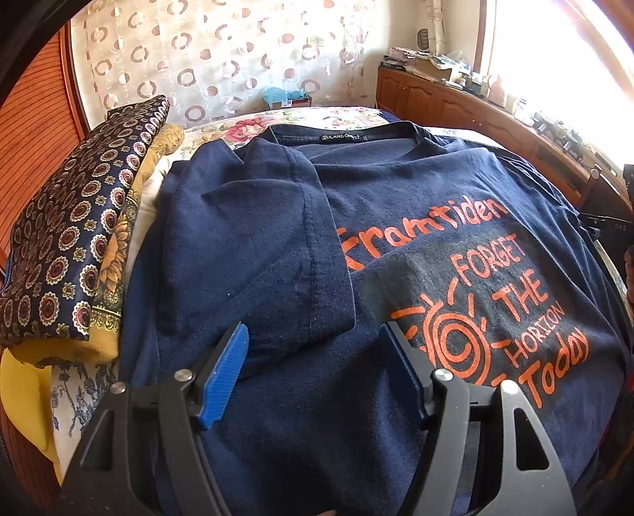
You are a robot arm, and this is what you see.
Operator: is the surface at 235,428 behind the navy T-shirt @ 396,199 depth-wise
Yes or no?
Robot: no
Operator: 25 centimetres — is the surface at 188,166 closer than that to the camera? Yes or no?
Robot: yes
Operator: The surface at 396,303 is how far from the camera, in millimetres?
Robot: about 135 millimetres
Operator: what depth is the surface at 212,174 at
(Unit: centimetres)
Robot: about 18.0 centimetres
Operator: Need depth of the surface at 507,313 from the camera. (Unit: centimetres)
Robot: about 13.0 centimetres
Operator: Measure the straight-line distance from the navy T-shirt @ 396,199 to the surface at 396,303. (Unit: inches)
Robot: about 4.1 inches
